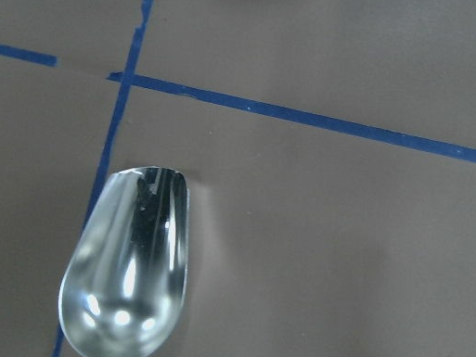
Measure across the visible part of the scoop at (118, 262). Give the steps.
Physical size ≈ 9.2 cm
Endpoints: (77, 245), (185, 290)
Size in the image = √((185 - 77)² + (290 - 245)²) = 117 px
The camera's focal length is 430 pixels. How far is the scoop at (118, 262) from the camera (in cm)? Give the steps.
Distance from the camera = focal length × physical size / size in the image = 430 × 9.2 / 117 = 33.8 cm
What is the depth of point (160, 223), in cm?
34.5
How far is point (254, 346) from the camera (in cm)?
34.5
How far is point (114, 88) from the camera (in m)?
0.380
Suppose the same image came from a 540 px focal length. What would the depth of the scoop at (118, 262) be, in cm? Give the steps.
Distance from the camera = focal length × physical size / size in the image = 540 × 9.2 / 117 = 42.5 cm
